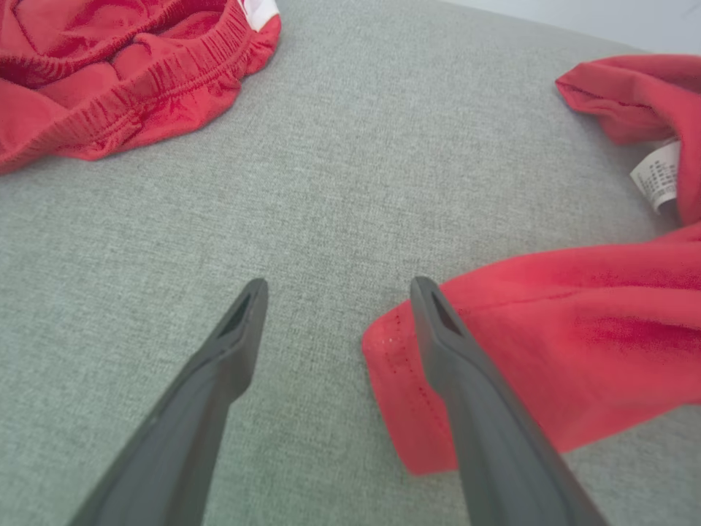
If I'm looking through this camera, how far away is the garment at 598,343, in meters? That's 0.105 m.
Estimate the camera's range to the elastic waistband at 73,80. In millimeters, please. It's roughly 187 mm from the lens.
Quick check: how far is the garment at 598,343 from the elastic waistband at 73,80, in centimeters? ~27.0 cm
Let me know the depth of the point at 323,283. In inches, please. The depth is 5.8 in.
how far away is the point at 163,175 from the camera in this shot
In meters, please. 0.169 m from the camera.
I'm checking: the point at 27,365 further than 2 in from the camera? yes
